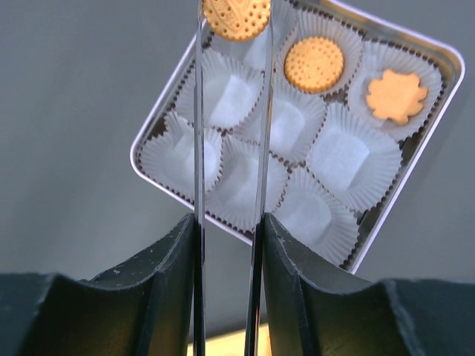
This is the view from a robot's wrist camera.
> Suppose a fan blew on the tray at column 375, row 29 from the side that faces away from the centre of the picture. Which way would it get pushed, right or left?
Left.
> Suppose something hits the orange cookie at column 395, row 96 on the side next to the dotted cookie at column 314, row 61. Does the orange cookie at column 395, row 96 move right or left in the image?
Right.
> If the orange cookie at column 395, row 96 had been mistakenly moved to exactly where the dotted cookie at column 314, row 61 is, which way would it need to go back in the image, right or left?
Right.
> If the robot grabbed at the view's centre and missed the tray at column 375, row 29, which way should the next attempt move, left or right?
Right.
